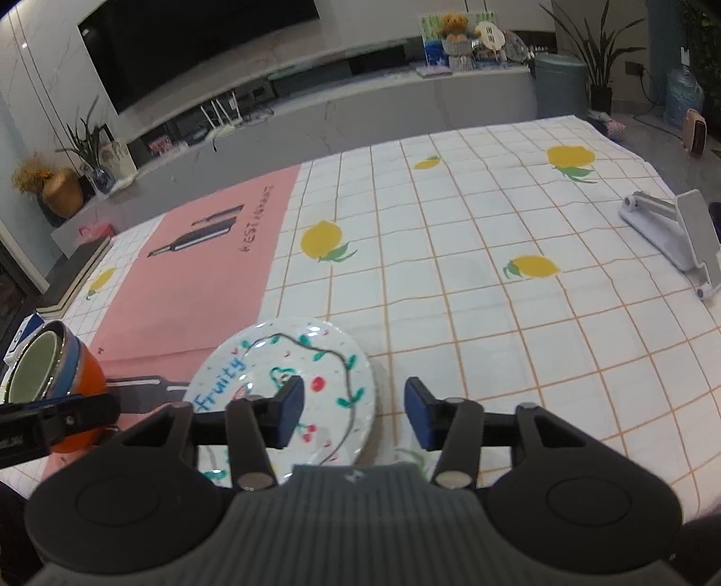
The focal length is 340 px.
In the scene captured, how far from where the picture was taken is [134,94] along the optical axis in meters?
1.26

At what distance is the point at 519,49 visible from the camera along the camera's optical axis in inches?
45.21

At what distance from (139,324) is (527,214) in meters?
0.47

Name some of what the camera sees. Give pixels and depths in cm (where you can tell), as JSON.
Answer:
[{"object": "white folding stand", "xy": [675, 230]}, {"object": "lemon-print cloth", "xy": [472, 280], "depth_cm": 27.2}, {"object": "plate", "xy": [289, 361], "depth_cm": 23.8}]

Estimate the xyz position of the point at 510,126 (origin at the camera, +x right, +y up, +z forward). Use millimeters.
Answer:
(261, 297, 467)

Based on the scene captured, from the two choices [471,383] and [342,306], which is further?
[342,306]

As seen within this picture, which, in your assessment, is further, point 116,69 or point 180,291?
point 116,69

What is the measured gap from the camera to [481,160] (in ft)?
1.33

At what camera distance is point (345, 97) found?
1.27 metres

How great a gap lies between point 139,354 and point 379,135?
1.40 metres

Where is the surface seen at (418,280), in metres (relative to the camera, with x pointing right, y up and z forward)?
(0.055, 0.020, 0.288)

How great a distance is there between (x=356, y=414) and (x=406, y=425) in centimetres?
3.7

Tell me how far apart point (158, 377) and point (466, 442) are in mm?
316

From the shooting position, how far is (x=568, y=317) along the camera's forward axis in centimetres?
22.2

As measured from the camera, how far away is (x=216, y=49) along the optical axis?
116.3 centimetres

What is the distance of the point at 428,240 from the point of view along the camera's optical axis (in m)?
0.32

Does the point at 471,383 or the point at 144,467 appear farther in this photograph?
the point at 471,383

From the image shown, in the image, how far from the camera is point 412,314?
0.27 m
